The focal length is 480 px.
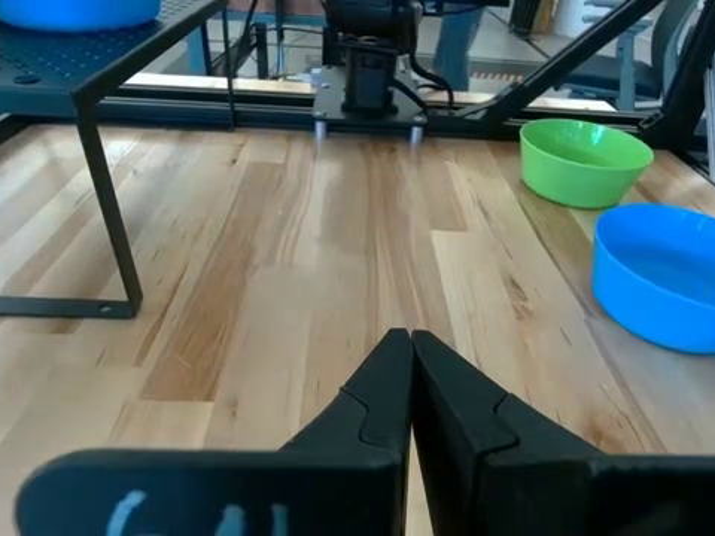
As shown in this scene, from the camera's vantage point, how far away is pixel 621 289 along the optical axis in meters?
0.290

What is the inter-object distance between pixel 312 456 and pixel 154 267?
33.1 cm

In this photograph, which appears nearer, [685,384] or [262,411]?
[262,411]

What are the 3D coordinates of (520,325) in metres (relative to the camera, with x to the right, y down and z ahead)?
(0.104, 0.037, 0.304)

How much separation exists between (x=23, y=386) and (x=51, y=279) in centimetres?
9.3

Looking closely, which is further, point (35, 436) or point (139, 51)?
point (139, 51)

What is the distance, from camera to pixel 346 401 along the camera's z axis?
70 mm

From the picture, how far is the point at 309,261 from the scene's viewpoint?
1.145ft

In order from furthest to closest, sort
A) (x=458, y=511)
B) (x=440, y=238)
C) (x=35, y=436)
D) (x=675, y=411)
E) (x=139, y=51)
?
(x=440, y=238), (x=139, y=51), (x=675, y=411), (x=35, y=436), (x=458, y=511)

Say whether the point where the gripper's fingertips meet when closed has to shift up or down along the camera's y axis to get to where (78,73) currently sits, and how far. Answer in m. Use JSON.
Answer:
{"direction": "up", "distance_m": 0.113}

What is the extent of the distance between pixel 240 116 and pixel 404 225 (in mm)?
261

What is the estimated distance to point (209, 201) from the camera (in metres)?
0.412

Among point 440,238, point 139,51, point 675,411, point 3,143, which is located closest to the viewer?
point 675,411

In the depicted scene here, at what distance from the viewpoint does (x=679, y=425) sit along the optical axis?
247 mm

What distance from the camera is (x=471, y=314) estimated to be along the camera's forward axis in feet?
1.016

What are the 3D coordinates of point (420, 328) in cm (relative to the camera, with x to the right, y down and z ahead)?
(3.9, 3.7, 29.8)

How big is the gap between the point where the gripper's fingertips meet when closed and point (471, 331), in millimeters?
198

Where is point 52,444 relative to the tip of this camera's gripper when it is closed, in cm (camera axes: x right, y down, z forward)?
(-15.3, 6.1, 11.4)

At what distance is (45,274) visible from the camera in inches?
12.66

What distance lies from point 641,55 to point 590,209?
2.292m

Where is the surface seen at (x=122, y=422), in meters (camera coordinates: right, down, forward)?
(-0.113, 0.075, 0.235)

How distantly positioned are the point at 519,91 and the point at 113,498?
0.585 metres

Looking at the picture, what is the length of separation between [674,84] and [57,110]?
60.7 cm

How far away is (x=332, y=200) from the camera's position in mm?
423

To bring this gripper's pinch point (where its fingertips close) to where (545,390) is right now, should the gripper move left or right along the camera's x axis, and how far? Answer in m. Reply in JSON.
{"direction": "right", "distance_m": 0.090}

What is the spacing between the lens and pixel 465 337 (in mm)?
293

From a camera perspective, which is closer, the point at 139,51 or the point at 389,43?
the point at 139,51
